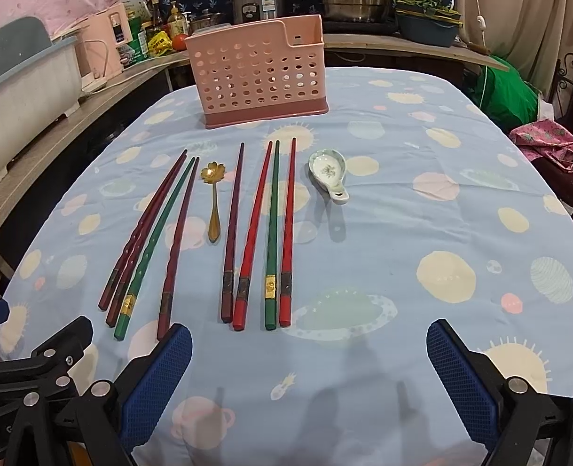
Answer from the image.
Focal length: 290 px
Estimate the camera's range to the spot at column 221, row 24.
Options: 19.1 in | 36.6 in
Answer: 36.6 in
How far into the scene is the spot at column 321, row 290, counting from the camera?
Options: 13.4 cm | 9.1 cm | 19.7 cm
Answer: 19.7 cm
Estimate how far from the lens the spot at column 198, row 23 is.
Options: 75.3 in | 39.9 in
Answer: 39.9 in
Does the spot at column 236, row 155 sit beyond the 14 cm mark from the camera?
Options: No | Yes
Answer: Yes
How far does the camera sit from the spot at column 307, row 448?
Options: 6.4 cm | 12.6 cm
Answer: 12.6 cm
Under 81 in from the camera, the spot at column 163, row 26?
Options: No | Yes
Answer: Yes
